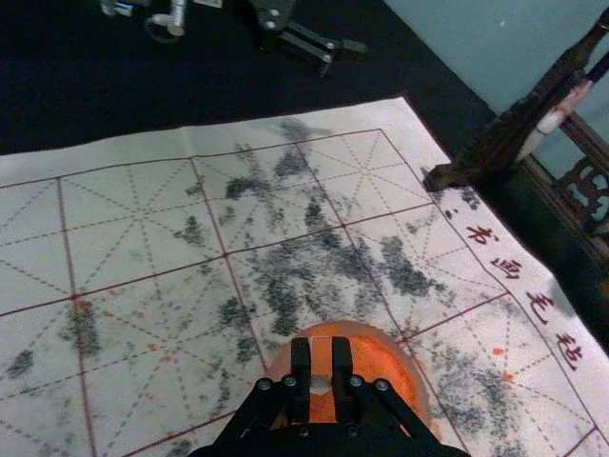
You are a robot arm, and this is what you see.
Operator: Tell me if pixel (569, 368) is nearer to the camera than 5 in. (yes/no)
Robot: no
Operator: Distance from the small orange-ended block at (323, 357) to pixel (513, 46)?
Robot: 17.1 in
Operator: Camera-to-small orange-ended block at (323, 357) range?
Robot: 6.0 in
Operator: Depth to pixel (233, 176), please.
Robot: 12.5 in
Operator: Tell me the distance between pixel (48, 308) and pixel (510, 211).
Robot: 15.1 in
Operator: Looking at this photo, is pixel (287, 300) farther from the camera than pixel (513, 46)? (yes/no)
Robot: no
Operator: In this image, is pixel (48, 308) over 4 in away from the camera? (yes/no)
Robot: yes
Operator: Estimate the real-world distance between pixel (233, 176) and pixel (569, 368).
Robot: 11.6 in
